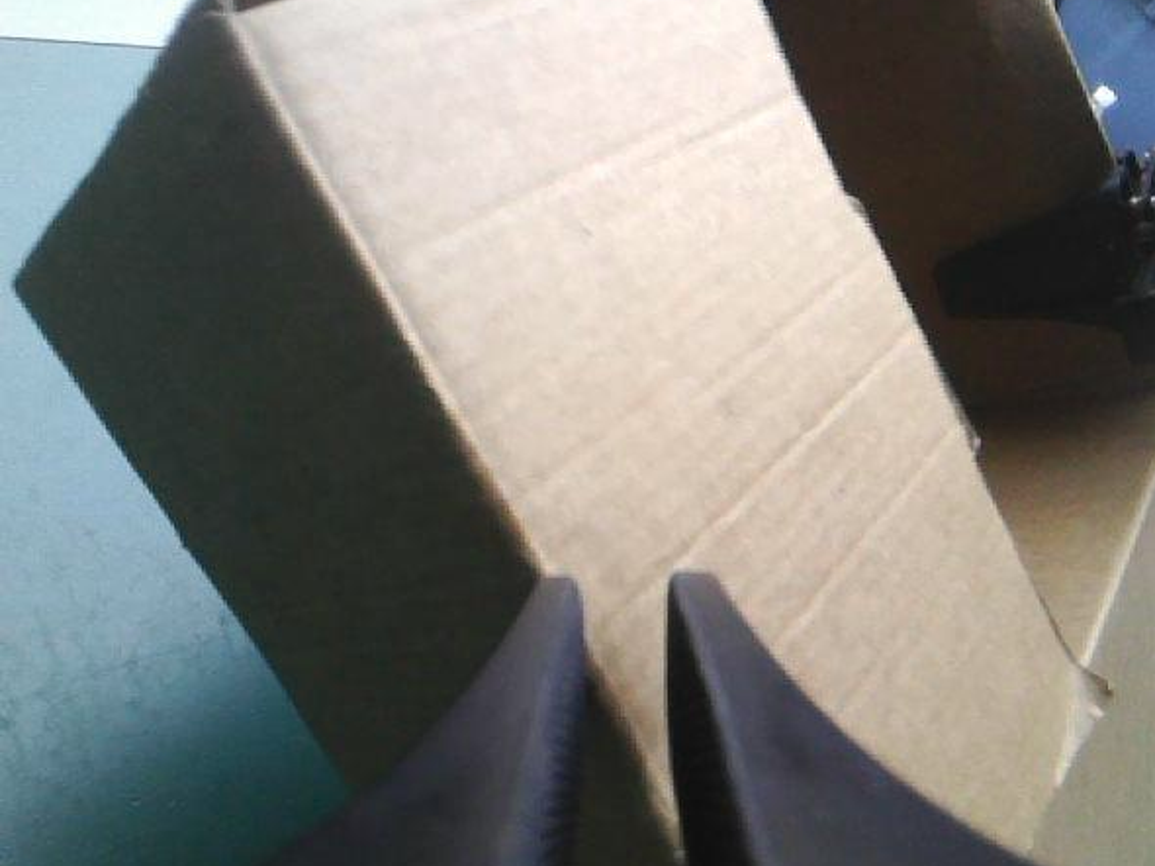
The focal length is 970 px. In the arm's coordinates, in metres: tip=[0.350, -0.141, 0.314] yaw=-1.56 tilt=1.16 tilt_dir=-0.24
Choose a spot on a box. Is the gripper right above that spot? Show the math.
Box: at (455, 283)
Where the gripper would land: (601, 672)
Gap right in the image ~ -0.032 m
Gap up in the image ~ 0.038 m
Image right, in the arm's axes = (cos(yaw), sin(yaw)) = (cos(-1.56), sin(-1.56)) = (0.011, -1.000)
Image up, in the arm's axes = (-sin(yaw), cos(yaw)) = (1.000, 0.011)
Move = gap right * image right + gap up * image up = -0.032 * (0.011, -1.000) + 0.038 * (1.000, 0.011) = (0.038, 0.032) m
Target = tip + move = (0.350, -0.141) + (0.038, 0.032) = (0.388, -0.109) m
Distance to move = sqrt(0.038**2 + 0.032**2) = 0.050 m
Lined up (within 0.02 m)? 0.050 >= 0.02, so no
